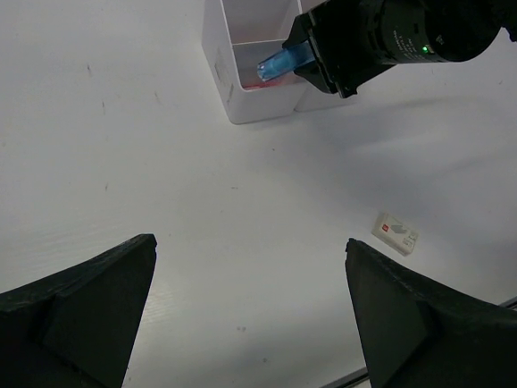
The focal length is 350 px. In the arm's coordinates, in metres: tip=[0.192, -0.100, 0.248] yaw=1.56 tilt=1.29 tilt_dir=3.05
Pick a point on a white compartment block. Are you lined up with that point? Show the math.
White compartment block: at (247, 25)
Where the gripper would land if lowered straight down: (195, 307)
Gap right in the image ≈ 0.030 m
Gap up in the image ≈ 0.329 m
Image right, in the arm's axes = (cos(yaw), sin(yaw)) = (cos(1.56), sin(1.56)) = (0.011, 1.000)
Image up, in the arm's axes = (-sin(yaw), cos(yaw)) = (-1.000, 0.011)
Move = gap right * image right + gap up * image up = 0.030 * (0.011, 1.000) + 0.329 * (-1.000, 0.011) = (-0.329, 0.034) m
Goal = tip + move = (0.192, -0.100) + (-0.329, 0.034) = (-0.137, -0.066) m
Length of the move = sqrt((-0.329)^2 + 0.034^2) = 0.331 m
Lined up (within 0.02 m)? 0.331 >= 0.02, so no
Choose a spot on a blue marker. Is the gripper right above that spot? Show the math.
Blue marker: at (291, 58)
Where the gripper would land if lowered straight down: (195, 307)
Gap right in the image ≈ 0.065 m
Gap up in the image ≈ 0.228 m
Image right, in the arm's axes = (cos(yaw), sin(yaw)) = (cos(1.56), sin(1.56)) = (0.011, 1.000)
Image up, in the arm's axes = (-sin(yaw), cos(yaw)) = (-1.000, 0.011)
Move = gap right * image right + gap up * image up = 0.065 * (0.011, 1.000) + 0.228 * (-1.000, 0.011) = (-0.227, 0.068) m
Goal = tip + move = (0.192, -0.100) + (-0.227, 0.068) = (-0.035, -0.032) m
Length of the move = sqrt((-0.227)^2 + 0.068^2) = 0.237 m
Lined up (within 0.02 m)? 0.237 >= 0.02, so no
